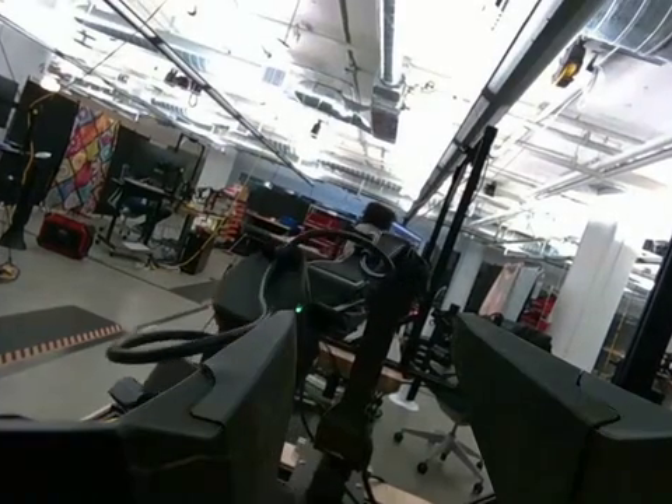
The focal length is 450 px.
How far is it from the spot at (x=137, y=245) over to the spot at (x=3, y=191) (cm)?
166.5 centimeters
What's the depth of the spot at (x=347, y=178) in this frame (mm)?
6050 millimeters
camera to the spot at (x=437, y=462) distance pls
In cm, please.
310.3 centimeters
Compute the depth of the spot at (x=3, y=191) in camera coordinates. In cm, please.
447.3 centimeters
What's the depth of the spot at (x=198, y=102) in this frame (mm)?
6165 millimeters
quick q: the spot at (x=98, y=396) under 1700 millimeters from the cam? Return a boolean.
false
